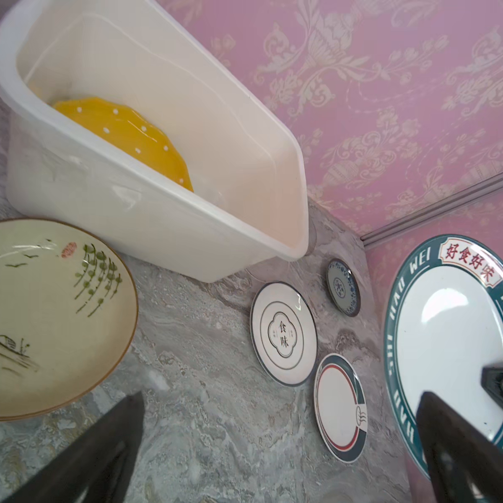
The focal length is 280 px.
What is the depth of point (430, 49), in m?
0.534
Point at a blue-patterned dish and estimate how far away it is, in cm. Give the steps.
Position in the image: (342, 287)
Edges: (335, 258), (349, 316)
Size in the image = sqrt((349 - 335)^2 + (316 - 258)^2) = 60 px
Real size ≈ 15.0 cm
Distance from the camera = focal length * real size / size in the image = 280 * 15.0 / 60 = 70.0 cm
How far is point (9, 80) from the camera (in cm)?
18.5
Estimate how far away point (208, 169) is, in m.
0.480
